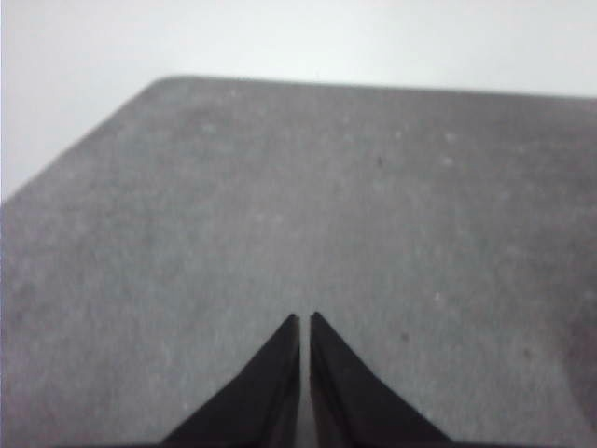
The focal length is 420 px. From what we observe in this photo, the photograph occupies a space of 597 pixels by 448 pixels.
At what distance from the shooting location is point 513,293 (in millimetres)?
303

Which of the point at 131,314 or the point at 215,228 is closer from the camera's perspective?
the point at 131,314

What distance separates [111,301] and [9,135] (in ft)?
2.121

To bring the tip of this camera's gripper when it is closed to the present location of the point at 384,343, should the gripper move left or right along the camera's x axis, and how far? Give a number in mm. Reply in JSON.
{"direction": "right", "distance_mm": 48}

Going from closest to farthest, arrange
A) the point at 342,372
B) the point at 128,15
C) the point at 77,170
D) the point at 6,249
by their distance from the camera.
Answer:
1. the point at 342,372
2. the point at 6,249
3. the point at 77,170
4. the point at 128,15

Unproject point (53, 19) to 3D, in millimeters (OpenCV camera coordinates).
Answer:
(-389, -318, 654)

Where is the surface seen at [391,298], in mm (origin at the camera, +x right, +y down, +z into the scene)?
(60, 51, 296)

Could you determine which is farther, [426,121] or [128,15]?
[128,15]

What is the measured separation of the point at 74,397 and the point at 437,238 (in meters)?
0.280

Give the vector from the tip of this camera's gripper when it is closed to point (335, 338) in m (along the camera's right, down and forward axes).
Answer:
(0.006, -0.001, -0.018)

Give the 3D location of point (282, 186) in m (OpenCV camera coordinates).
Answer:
(-0.023, -0.038, 0.420)

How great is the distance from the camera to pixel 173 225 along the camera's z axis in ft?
1.178

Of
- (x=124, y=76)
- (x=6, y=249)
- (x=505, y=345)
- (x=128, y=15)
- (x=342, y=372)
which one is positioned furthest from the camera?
(x=124, y=76)

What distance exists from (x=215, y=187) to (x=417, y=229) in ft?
0.642

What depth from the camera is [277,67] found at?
692 mm

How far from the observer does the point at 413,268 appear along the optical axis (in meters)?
0.323

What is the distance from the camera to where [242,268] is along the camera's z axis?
0.316m

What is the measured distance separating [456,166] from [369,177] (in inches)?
4.11

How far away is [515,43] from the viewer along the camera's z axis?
0.647 meters

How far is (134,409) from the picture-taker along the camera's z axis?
22.1cm

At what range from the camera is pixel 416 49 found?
66.3cm

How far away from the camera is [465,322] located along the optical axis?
0.279 metres

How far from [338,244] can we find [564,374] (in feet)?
0.568

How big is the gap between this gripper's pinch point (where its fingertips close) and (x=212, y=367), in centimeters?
14.2

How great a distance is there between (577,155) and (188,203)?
0.446 m

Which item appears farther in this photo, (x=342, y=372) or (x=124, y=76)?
(x=124, y=76)

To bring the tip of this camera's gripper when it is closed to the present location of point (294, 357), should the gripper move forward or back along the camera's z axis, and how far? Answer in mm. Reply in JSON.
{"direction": "back", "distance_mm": 24}
